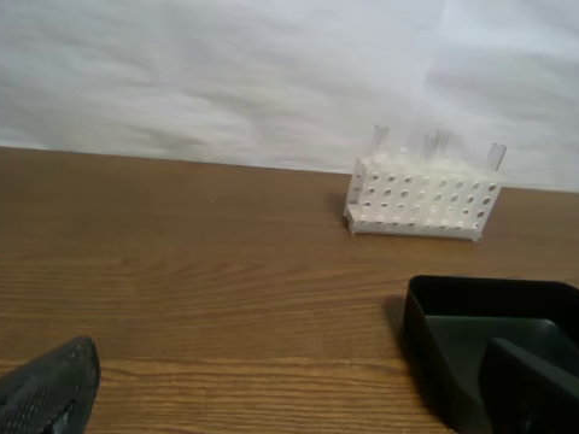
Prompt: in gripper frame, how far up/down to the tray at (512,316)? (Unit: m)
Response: down 0.184 m

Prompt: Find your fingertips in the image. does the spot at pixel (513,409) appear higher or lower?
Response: lower

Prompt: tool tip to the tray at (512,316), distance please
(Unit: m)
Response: 0.370 m

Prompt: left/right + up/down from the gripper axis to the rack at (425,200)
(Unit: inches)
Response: right 6.4 in, down 4.8 in

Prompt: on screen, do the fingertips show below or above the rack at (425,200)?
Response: below

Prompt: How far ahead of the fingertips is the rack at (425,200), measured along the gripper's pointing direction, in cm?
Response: 38.2 cm

